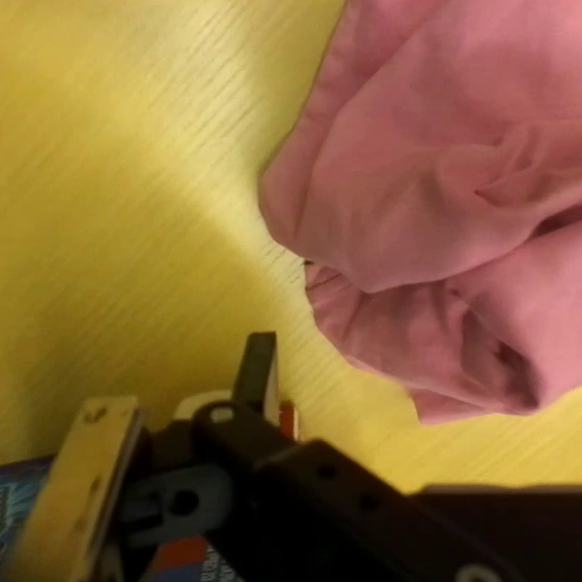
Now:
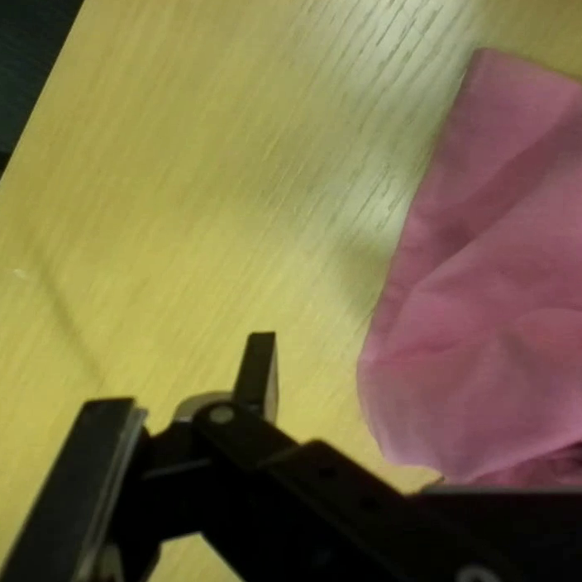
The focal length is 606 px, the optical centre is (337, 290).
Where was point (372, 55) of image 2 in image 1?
out of view
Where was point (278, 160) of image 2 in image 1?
out of view
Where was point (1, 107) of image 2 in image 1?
out of view
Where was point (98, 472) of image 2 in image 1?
on the gripper
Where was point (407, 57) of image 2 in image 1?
out of view
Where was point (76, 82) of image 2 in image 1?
out of view
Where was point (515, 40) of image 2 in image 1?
out of view
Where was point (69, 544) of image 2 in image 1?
on the gripper
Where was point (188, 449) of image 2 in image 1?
on the gripper
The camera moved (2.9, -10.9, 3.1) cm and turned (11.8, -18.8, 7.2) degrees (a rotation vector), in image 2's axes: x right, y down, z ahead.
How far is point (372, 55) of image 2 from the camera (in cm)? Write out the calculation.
In image 1: out of view, so can't triangulate
Depth by eye: about 24.3 cm
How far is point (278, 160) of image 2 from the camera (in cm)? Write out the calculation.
In image 1: out of view, so can't triangulate
Depth by eye: about 25.9 cm
